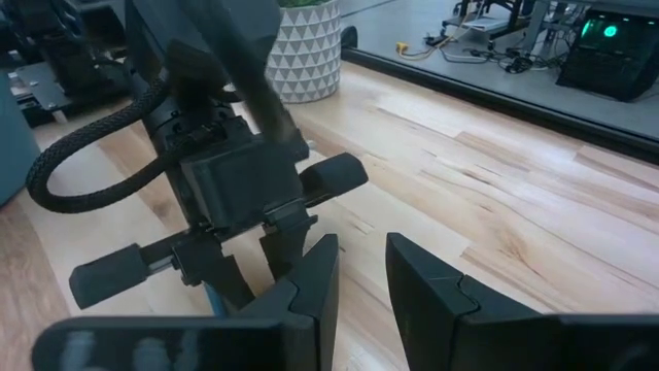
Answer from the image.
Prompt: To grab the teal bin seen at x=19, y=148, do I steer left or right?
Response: left

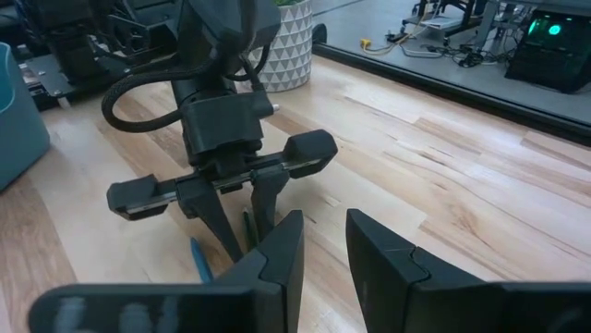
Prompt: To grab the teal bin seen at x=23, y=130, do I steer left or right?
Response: left

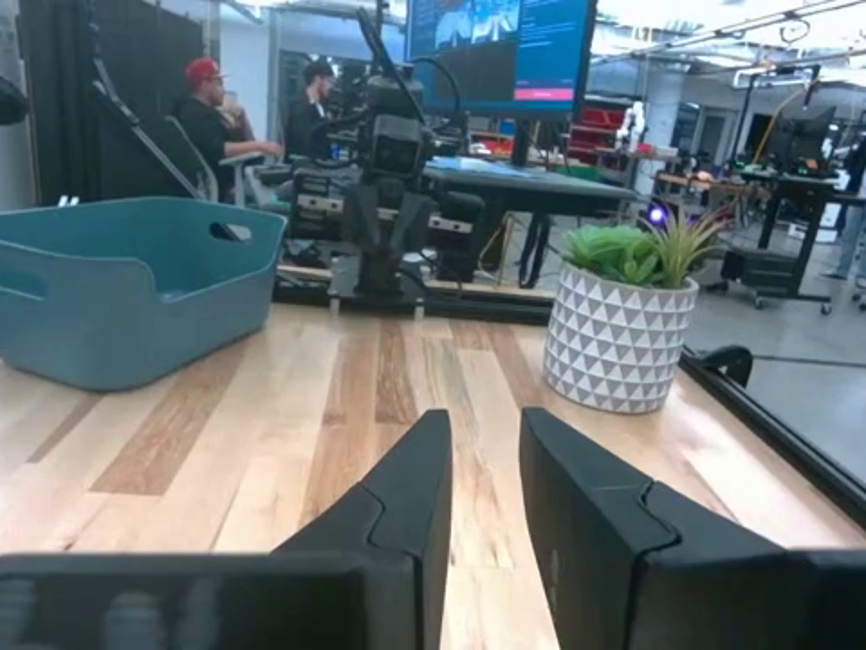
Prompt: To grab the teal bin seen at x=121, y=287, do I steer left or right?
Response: left

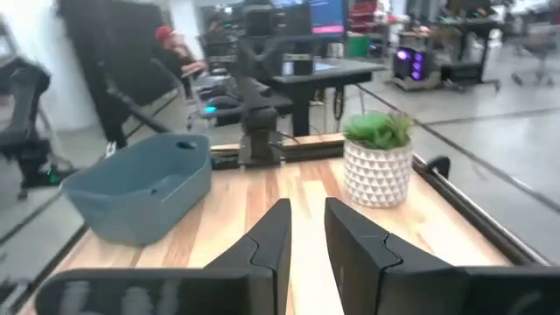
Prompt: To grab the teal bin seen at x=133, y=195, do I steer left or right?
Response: left

